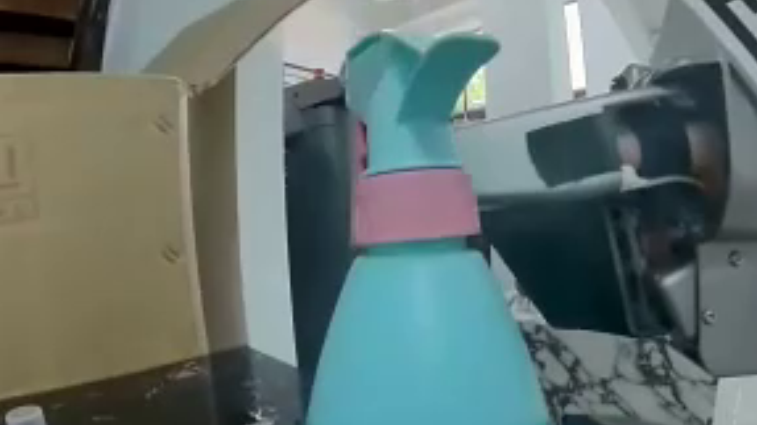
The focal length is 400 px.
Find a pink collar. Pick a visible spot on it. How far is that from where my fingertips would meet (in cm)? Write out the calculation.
Where the fingertips would meet: pixel (450, 415), depth ≈ 11.0 cm
Pink collar: pixel (415, 204), depth ≈ 8.0 cm
Ahead = object depth - fingertip depth = 8.0 - 11.0 = -3.0 cm
Right of the fingertips ≈ -1.0 cm
Down from the fingertips ≈ -5.9 cm
Distance = √(ahead² + right² + down²) = √((-3.0)² + (-1.0)² + (-5.9)²) = 6.7 cm
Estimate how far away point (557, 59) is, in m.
1.167
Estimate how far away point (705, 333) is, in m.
0.122
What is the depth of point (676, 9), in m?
0.122
